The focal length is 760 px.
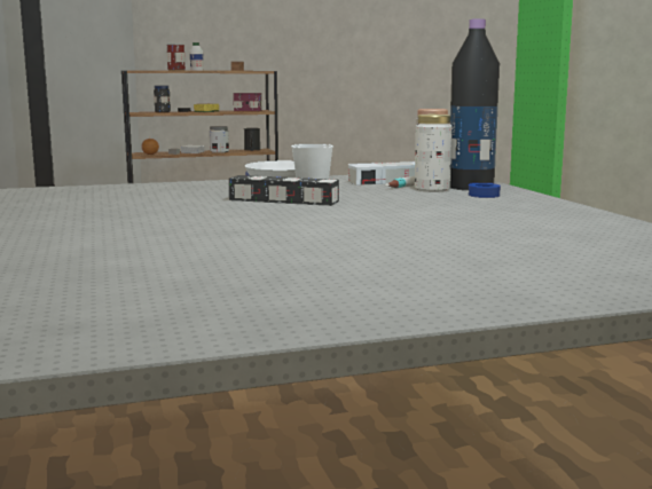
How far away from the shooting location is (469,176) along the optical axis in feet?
4.603

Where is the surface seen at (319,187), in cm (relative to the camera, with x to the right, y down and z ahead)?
(-1.1, -9.5, 124.8)

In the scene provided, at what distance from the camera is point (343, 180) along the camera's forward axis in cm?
154.9

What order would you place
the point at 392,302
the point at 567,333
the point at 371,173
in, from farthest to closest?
1. the point at 371,173
2. the point at 392,302
3. the point at 567,333

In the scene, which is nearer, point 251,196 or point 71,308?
point 71,308

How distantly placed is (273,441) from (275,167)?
71.5 cm

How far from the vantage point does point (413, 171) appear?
1.510 metres

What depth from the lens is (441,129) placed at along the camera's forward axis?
136.3 cm

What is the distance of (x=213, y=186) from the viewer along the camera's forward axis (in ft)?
4.828

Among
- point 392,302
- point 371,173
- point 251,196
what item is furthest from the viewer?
point 371,173

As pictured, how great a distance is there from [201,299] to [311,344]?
166mm

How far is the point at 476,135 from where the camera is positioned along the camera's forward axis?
138.4 cm

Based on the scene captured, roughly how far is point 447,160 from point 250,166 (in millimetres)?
384

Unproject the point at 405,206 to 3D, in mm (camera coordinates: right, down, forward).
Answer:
(130, -62, 1242)

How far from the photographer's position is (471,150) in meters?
1.391

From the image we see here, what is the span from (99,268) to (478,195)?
0.716 metres

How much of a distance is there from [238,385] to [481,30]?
3.245 feet

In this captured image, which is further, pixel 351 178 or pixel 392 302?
pixel 351 178

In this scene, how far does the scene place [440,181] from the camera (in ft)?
4.540

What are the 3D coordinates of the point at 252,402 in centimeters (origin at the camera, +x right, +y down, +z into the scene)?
(-20.0, 43.1, 207.1)

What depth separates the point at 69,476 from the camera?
5.562 feet

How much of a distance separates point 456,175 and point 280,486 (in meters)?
0.777
